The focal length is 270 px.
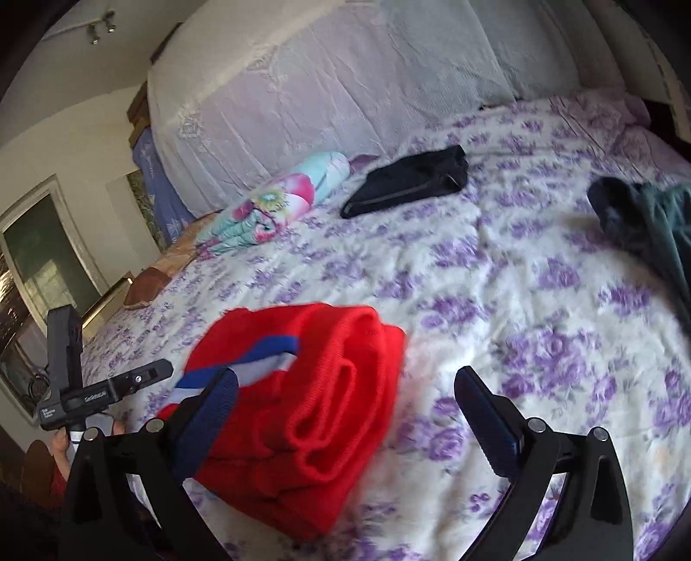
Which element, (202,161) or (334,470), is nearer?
(334,470)

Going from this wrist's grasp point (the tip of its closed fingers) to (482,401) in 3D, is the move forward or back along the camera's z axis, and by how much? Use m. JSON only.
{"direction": "back", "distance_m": 0.048}

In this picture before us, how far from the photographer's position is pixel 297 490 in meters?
0.103

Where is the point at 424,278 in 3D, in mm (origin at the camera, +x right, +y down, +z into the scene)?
(74, -15, 250)

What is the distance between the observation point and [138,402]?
0.256 metres

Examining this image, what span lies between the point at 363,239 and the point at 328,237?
0.094 metres

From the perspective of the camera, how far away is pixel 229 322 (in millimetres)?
224

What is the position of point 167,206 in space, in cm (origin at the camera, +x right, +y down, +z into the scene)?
(-112.2, -55.0, 132.3)

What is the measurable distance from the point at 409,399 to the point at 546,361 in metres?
0.092

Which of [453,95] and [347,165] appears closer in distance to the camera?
[453,95]

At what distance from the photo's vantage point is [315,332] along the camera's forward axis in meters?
0.156

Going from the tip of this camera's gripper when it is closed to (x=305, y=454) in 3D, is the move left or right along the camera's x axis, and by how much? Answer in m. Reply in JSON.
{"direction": "left", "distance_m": 0.021}

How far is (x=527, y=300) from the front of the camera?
0.173 metres

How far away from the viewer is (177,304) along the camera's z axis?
529 mm

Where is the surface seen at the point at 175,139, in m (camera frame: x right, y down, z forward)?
(-0.803, -0.728, 0.896)

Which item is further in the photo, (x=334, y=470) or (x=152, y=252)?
(x=152, y=252)

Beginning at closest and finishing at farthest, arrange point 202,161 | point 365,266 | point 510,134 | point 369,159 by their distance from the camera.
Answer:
point 365,266, point 510,134, point 369,159, point 202,161

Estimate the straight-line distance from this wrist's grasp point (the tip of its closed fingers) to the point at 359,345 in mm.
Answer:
37

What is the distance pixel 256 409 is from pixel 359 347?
0.074m

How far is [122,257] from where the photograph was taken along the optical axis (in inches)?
51.42

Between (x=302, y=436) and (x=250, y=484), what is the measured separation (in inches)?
1.71

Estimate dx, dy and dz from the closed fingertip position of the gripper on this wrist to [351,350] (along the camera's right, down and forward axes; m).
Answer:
(0.001, -0.001, 0.037)

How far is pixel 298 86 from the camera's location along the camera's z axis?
0.686m

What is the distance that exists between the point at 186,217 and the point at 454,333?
158.7cm

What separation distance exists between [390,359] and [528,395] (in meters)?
0.093

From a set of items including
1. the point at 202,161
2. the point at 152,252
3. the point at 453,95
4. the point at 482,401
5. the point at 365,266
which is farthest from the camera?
the point at 152,252

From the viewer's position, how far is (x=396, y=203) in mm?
475
